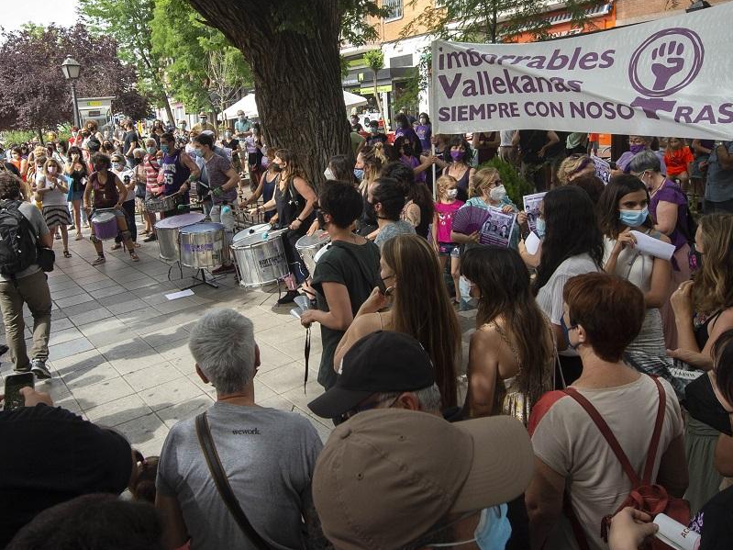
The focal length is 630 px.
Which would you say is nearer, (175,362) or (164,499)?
(164,499)

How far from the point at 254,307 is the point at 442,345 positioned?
206 inches

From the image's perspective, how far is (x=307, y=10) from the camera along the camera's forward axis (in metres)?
8.13

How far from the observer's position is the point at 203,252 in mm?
8045

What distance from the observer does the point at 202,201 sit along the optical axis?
1071cm

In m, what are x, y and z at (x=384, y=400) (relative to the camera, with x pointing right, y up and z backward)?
(0.06, -0.41, -2.06)

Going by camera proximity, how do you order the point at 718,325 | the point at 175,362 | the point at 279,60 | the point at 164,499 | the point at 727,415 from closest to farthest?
the point at 727,415 → the point at 164,499 → the point at 718,325 → the point at 175,362 → the point at 279,60

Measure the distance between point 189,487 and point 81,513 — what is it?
2.98 feet

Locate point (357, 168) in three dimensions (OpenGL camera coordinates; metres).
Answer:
(-0.15, 1.66, -9.88)

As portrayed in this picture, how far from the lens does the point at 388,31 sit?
34.4 m

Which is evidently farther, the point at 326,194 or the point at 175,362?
the point at 175,362

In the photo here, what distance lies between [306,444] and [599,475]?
3.10 ft

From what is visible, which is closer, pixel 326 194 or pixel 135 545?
pixel 135 545

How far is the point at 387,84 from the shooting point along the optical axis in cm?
3339

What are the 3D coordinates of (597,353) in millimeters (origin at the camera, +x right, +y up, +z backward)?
(799, -274, -2195)

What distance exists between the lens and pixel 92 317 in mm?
7990

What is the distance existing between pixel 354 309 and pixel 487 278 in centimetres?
111

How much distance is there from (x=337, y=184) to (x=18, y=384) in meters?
2.16

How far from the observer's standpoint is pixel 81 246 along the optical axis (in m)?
12.4

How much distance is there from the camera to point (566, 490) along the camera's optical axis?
2.10 meters

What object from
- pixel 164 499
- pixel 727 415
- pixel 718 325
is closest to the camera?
pixel 727 415

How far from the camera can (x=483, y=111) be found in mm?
5699

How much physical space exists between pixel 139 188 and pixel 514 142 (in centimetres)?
807
